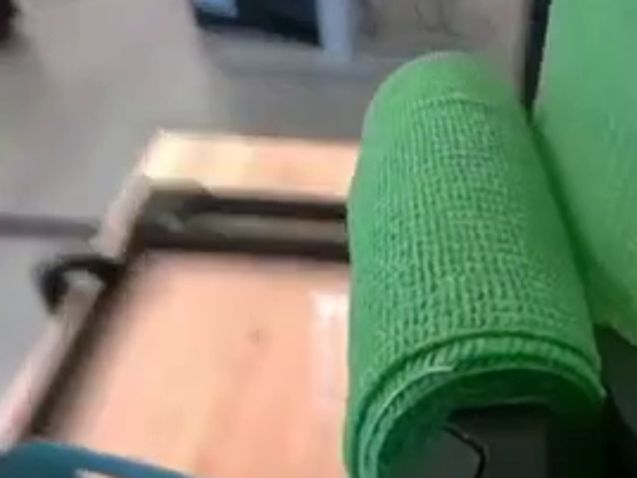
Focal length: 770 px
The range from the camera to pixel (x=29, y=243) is 197 cm.
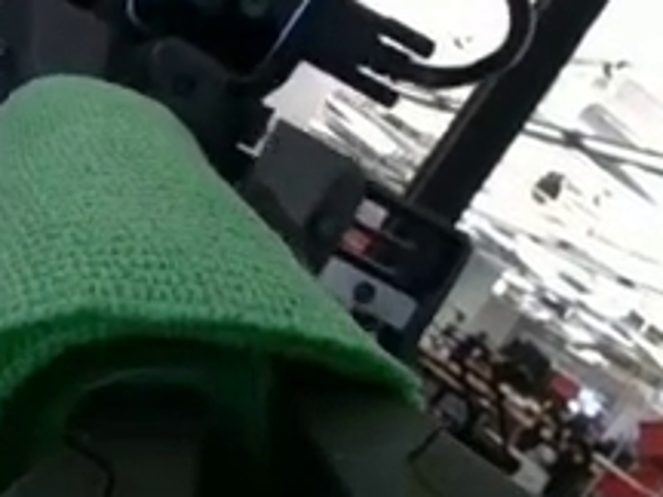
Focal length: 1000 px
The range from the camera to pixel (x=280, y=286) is 9 cm.
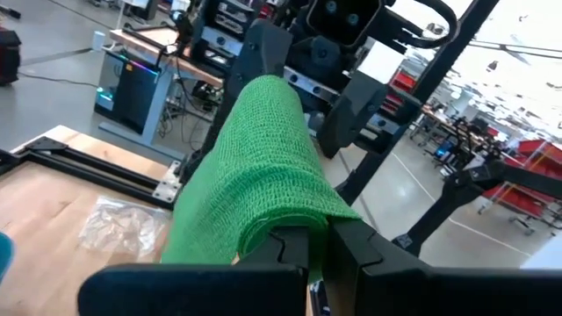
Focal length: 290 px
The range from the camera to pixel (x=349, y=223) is 8 cm.
